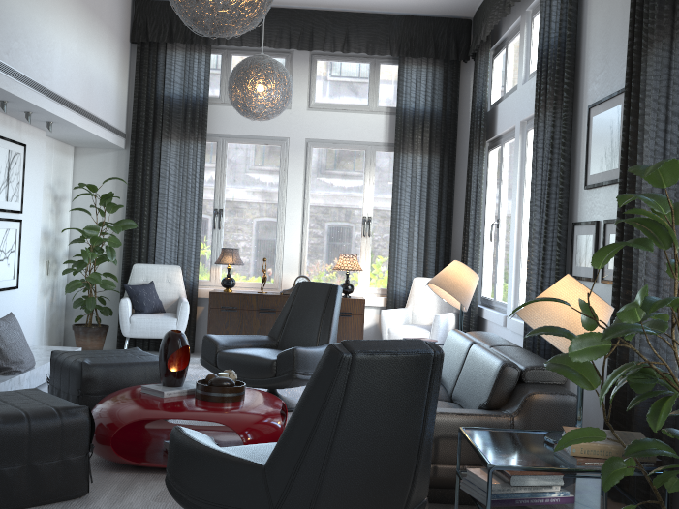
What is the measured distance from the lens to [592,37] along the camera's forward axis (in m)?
4.78

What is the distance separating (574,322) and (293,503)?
1.19 metres

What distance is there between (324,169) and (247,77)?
1929mm

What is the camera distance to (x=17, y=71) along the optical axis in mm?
5156

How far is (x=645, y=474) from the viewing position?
223cm

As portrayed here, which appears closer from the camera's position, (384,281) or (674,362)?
(674,362)

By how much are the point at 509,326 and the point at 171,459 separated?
154 inches

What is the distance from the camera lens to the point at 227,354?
5553mm

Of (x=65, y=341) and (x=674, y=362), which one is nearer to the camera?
(x=674, y=362)

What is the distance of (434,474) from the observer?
3444mm

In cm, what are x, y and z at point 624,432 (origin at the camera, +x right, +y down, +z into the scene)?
(100, 62, 301)

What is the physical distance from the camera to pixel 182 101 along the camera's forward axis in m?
7.99

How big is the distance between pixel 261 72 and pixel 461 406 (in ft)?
10.9

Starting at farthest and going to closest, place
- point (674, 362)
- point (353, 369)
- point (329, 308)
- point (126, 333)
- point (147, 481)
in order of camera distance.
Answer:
point (126, 333), point (329, 308), point (147, 481), point (674, 362), point (353, 369)

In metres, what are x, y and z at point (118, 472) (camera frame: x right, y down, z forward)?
(-1.00, 0.99, 3.93)

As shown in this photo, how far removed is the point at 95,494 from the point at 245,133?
506 centimetres

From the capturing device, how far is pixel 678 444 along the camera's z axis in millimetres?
3442

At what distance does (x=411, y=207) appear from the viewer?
8069mm

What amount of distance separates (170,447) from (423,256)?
5.42m

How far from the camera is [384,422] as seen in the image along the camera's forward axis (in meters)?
2.49

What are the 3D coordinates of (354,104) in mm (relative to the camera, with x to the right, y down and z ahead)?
(150, -1440, 8218)

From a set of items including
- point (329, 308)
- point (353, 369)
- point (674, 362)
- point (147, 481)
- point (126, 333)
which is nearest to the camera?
point (353, 369)

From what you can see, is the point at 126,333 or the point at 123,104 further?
the point at 123,104
